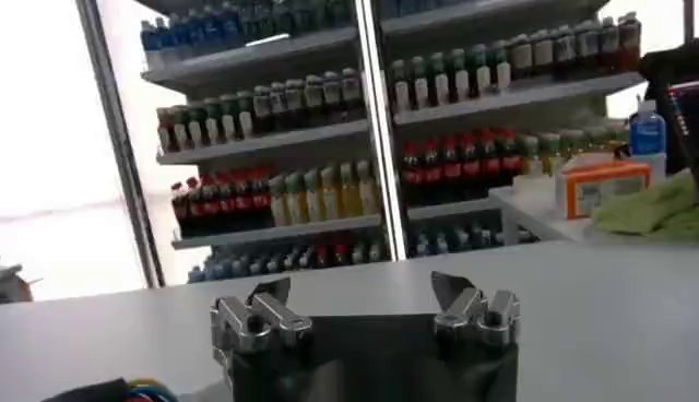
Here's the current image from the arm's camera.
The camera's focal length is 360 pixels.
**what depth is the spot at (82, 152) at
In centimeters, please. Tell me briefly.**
Seen from the camera, the spot at (82, 152) lies at a depth of 224.7 centimeters.

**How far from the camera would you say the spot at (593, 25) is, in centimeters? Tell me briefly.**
The camera sees the spot at (593, 25) at a depth of 124.2 centimeters.

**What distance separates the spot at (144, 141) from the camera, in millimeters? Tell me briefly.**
The camera sees the spot at (144, 141) at a depth of 2180 millimeters.

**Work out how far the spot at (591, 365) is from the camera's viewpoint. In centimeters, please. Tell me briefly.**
Looking through the camera, the spot at (591, 365) is about 30.9 centimeters away.

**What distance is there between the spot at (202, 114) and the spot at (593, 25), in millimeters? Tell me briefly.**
distance from the spot at (202, 114) to the spot at (593, 25) is roughly 1496 millimeters

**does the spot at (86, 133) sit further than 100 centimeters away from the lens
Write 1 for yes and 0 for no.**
1

